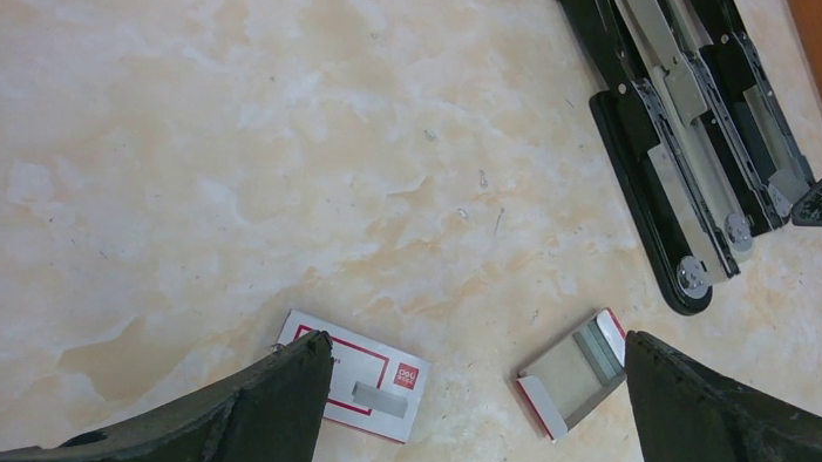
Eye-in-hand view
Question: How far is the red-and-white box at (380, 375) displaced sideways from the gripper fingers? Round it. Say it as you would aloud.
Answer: left by four centimetres

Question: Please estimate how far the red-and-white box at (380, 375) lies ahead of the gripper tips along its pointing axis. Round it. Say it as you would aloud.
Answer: three centimetres

